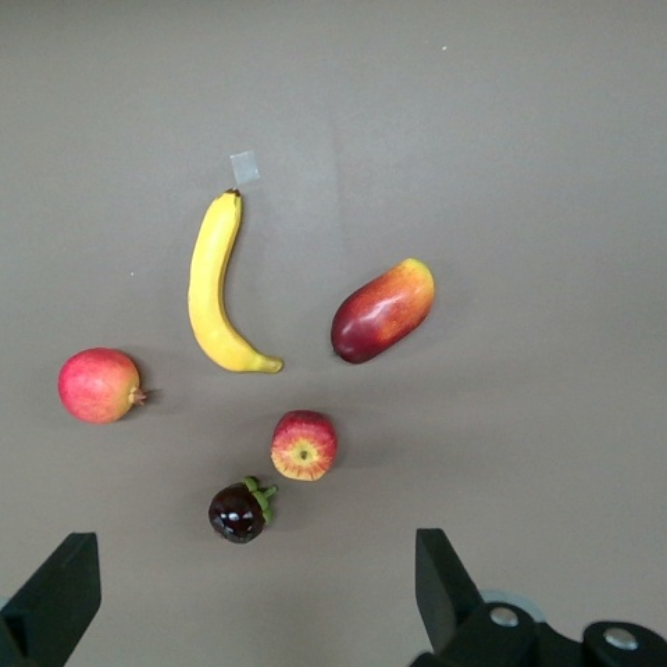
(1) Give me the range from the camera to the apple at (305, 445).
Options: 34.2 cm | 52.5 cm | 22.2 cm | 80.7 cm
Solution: 52.5 cm
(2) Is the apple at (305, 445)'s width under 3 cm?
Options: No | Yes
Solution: No
